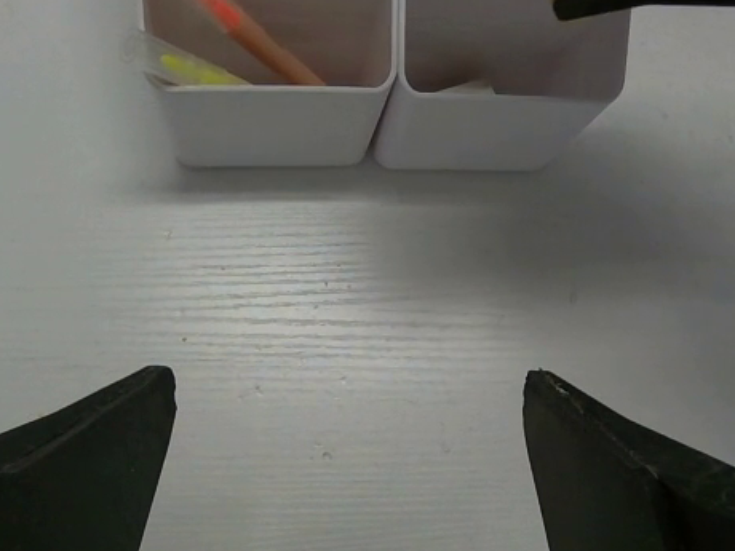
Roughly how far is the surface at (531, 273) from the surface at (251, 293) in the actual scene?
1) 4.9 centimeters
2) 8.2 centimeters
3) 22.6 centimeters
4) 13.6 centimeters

4

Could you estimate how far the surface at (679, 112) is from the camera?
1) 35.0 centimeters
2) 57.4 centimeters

1

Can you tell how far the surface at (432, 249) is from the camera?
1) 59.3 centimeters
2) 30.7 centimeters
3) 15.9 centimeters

2

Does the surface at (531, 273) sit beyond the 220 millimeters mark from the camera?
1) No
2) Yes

2

